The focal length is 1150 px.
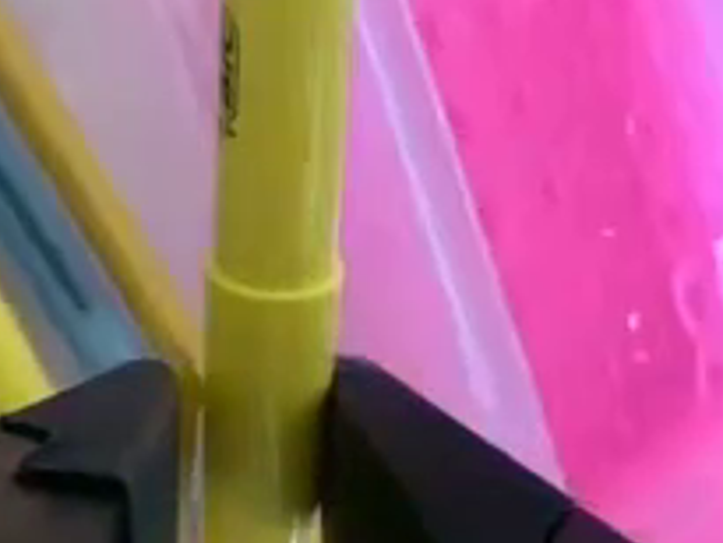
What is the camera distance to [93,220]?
0.15 metres

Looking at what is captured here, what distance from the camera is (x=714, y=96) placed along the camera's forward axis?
10.20 inches

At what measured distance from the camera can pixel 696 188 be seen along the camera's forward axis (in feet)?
0.83

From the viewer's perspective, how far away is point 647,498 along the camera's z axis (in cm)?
23.1

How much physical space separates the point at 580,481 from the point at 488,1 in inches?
3.41

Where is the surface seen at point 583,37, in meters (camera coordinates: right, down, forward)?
(0.041, -0.045, 0.230)

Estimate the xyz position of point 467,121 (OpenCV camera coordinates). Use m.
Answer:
(0.017, -0.026, 0.204)

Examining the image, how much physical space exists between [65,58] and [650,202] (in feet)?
0.43

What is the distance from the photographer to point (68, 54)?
0.15 metres

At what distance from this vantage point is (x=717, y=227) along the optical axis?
256mm

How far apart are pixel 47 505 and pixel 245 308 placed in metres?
0.03

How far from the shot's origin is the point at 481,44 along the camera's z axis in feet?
0.69

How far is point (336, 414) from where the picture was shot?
0.10 metres

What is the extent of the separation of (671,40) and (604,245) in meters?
0.05

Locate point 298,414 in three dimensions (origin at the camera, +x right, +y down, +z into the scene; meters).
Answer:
(-0.006, 0.012, 0.096)

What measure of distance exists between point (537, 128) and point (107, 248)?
3.82 inches

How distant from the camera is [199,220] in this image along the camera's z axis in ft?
0.54
